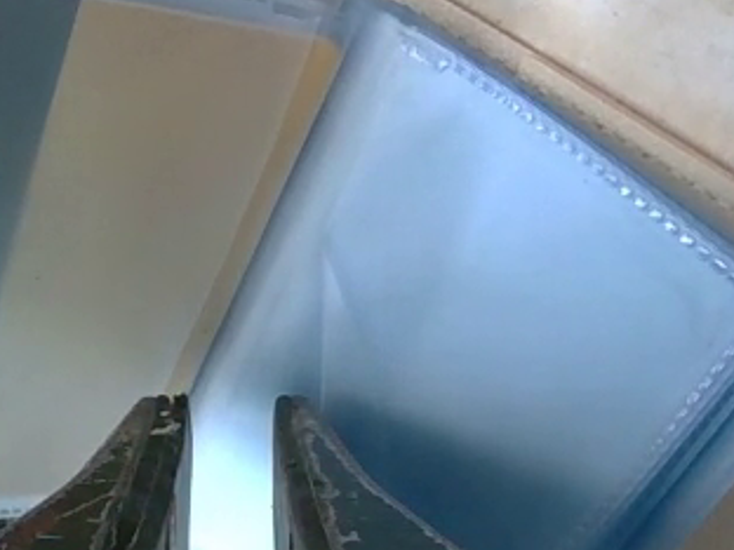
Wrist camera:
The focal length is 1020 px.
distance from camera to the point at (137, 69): 4.8 in
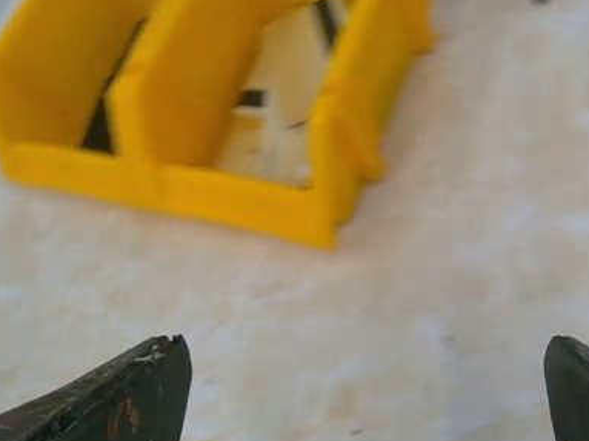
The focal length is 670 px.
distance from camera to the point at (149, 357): 5.2 in
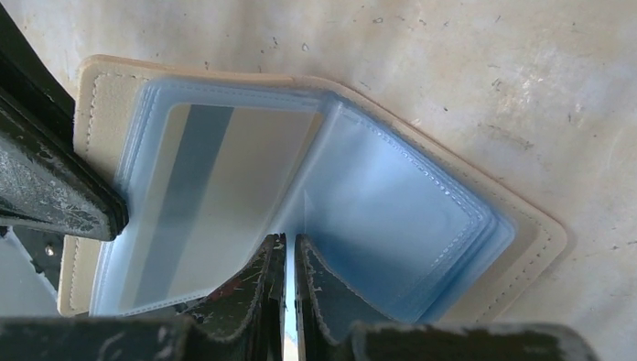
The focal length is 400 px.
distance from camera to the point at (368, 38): 5.1 in
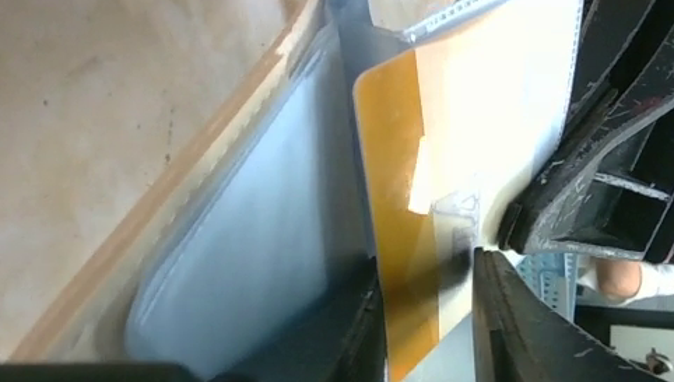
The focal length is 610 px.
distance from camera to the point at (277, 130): 4.4 in
